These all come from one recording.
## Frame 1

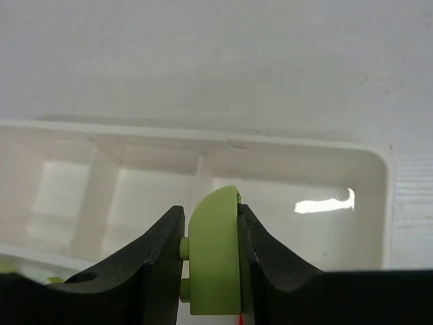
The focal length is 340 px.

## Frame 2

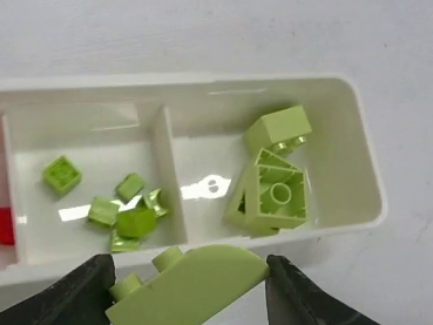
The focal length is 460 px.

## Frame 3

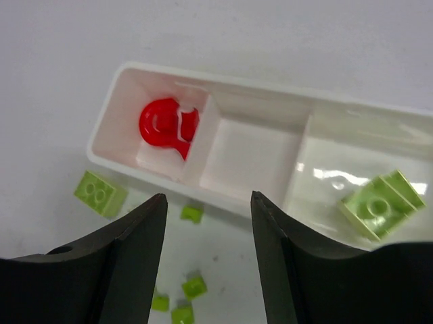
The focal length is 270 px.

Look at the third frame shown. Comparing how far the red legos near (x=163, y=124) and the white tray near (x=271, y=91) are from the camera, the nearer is the white tray.
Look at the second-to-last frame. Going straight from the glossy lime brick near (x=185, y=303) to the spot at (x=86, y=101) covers 150 mm.
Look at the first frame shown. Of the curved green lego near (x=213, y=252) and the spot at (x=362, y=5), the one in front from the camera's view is the curved green lego near (x=213, y=252).
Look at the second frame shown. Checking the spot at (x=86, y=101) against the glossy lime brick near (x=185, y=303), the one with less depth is the glossy lime brick near (x=185, y=303).
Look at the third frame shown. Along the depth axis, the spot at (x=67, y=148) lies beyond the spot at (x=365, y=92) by 94 mm.
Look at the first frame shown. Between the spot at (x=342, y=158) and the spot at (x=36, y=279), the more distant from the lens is the spot at (x=36, y=279).
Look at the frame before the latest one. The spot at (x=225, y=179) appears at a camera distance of 309 mm.
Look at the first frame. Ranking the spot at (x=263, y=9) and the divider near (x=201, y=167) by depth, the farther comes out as the spot at (x=263, y=9).
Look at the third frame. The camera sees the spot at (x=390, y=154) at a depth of 215 mm.
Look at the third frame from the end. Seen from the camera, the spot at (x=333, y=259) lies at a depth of 228 mm.
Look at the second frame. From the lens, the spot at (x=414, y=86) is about 390 mm away.
